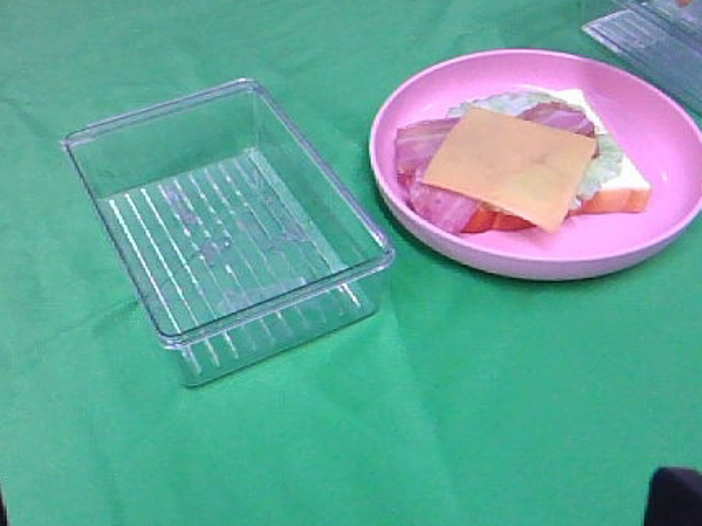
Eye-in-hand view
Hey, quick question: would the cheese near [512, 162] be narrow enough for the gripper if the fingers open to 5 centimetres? No.
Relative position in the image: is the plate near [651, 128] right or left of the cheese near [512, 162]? right
